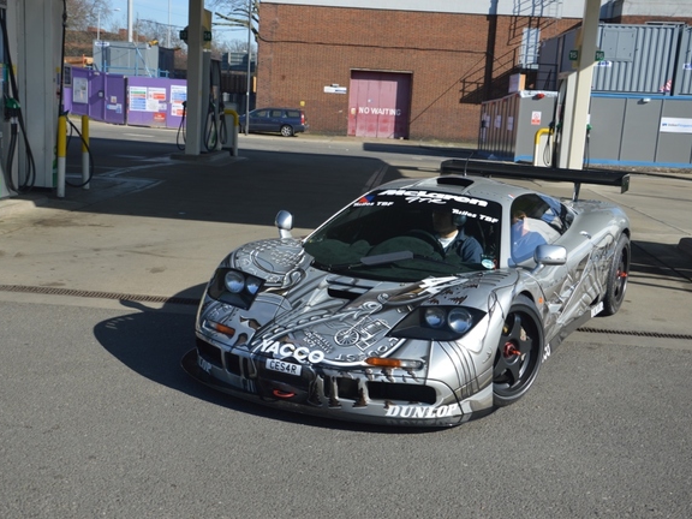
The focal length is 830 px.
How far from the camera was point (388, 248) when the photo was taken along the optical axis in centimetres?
561

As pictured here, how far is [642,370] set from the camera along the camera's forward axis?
5.95 m

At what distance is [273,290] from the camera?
16.5ft

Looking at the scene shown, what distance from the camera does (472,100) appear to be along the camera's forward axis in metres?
46.6

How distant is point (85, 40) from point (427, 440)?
78059 mm

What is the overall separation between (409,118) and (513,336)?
43234mm

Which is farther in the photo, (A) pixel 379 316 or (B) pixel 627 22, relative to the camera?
(B) pixel 627 22

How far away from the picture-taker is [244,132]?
4100 centimetres

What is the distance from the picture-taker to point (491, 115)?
35.1m

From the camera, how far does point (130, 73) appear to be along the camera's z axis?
47559mm

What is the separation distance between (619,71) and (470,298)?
29.9 metres

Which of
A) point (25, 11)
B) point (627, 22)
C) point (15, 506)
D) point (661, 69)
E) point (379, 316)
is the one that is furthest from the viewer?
point (627, 22)

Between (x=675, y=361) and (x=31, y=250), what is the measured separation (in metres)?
6.68

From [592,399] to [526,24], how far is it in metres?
43.5

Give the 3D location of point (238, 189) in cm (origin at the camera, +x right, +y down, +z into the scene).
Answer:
(-201, -131, 1540)

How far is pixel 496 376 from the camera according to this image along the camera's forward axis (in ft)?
15.9

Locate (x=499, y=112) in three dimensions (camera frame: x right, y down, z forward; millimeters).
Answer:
(6172, -5931, 33365)

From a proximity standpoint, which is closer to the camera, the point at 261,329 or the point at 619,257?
the point at 261,329

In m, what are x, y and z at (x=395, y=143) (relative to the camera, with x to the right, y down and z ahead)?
(2.68, -6.23, 44.41)

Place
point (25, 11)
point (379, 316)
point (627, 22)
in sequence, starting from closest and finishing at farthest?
point (379, 316)
point (25, 11)
point (627, 22)

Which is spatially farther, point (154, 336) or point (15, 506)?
point (154, 336)

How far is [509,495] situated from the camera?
3854 millimetres

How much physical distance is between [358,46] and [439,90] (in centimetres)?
515
